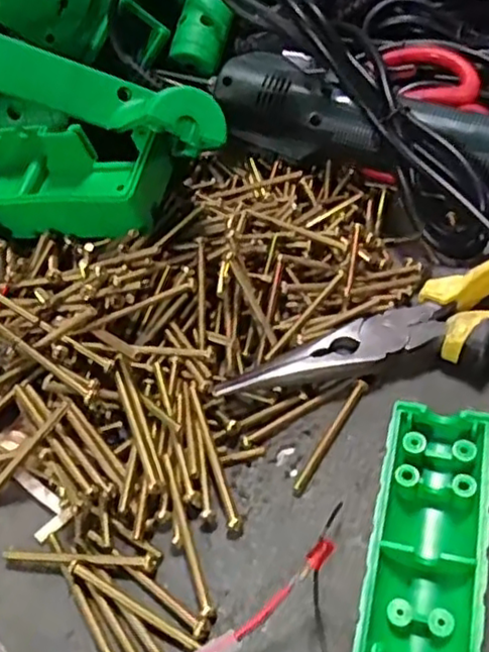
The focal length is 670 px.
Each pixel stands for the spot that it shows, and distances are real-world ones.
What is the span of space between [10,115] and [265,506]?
0.233 m

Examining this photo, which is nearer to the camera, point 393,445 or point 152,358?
point 393,445

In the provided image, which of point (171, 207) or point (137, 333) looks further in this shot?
point (171, 207)

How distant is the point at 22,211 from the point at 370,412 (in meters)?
0.171

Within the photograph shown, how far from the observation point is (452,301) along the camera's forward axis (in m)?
0.281

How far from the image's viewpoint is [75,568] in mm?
232

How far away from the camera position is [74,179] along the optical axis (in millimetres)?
323

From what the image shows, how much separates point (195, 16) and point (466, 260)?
23.9cm

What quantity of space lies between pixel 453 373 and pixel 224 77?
20.1 centimetres

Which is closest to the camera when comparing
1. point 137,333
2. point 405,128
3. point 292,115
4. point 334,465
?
point 334,465

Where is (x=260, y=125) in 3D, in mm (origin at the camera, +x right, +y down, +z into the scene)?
(9, -108, 358)

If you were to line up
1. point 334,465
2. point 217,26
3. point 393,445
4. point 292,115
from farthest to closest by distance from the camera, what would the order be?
1. point 217,26
2. point 292,115
3. point 334,465
4. point 393,445

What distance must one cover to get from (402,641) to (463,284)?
144 mm

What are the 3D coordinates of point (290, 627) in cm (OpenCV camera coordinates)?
(1.5, 9.7, 22.0)

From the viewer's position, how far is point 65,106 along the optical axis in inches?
13.20

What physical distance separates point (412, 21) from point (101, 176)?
24.4 cm

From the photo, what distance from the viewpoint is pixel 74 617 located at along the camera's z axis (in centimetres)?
23.1

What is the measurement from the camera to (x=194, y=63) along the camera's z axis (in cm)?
42.5

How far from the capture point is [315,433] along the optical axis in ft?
0.861

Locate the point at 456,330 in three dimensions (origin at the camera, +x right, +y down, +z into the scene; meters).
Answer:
(0.085, 0.002, 0.270)

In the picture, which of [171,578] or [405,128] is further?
[405,128]

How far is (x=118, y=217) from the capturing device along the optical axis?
0.283 metres

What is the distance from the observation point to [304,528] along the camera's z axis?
0.237m
